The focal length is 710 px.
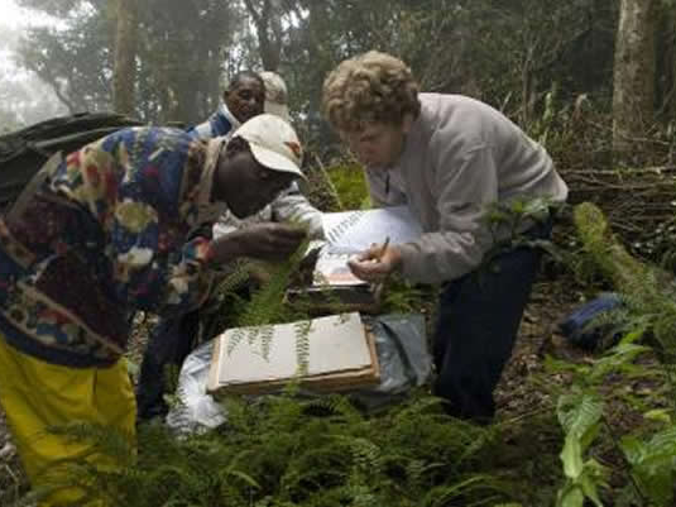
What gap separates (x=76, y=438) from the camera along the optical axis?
2.46 m

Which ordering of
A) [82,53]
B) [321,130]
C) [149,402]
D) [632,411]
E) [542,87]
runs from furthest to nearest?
[82,53]
[321,130]
[542,87]
[149,402]
[632,411]

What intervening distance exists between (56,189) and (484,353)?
1720mm

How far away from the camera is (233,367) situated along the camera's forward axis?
3.04m

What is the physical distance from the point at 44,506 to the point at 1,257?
94cm

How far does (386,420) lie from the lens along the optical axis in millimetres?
2773

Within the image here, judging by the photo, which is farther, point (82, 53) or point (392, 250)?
point (82, 53)

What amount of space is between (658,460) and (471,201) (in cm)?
109

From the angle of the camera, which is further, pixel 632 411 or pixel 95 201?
pixel 632 411

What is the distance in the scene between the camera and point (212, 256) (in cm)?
228

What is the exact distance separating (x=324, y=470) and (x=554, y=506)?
752 millimetres

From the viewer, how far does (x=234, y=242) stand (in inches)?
88.2

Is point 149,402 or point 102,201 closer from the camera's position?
point 102,201

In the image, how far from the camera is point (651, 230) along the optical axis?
17.0 ft

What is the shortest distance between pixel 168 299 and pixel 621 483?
1726mm

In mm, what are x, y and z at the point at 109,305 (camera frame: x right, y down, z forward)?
(-814, 184, 2520)

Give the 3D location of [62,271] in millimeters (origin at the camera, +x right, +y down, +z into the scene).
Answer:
(-930, 60, 2387)

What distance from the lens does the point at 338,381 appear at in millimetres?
2875

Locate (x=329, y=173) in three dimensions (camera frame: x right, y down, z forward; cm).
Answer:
(-9, -77, 687)

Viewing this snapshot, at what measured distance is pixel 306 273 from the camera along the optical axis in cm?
279

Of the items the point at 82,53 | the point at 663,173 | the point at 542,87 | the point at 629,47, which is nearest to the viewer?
the point at 663,173

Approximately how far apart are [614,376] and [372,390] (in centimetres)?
148

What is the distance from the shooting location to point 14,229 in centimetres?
232
